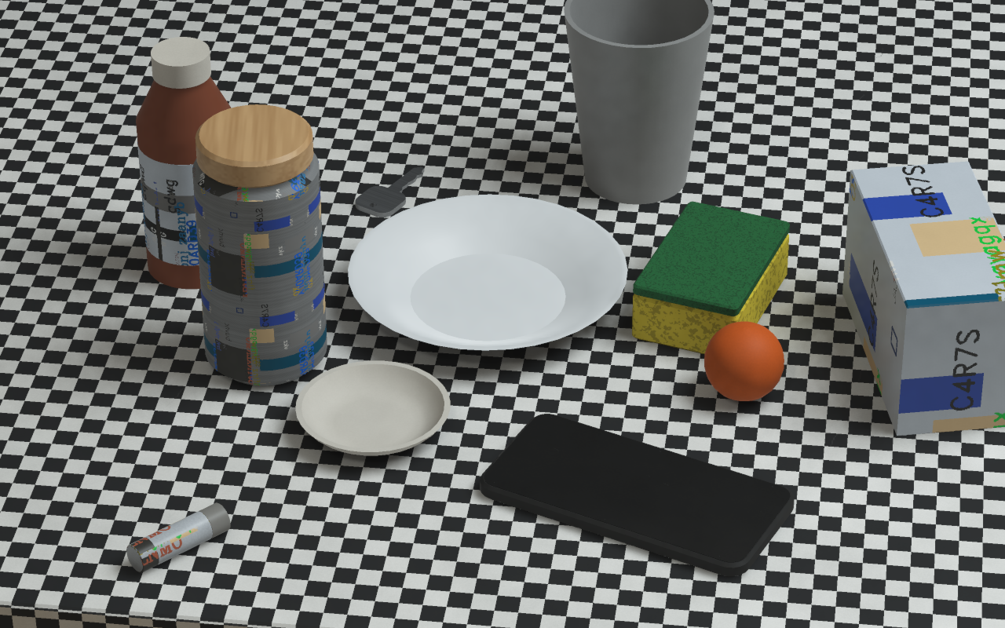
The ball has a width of 0.04 meters.
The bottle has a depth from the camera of 1.66 meters.
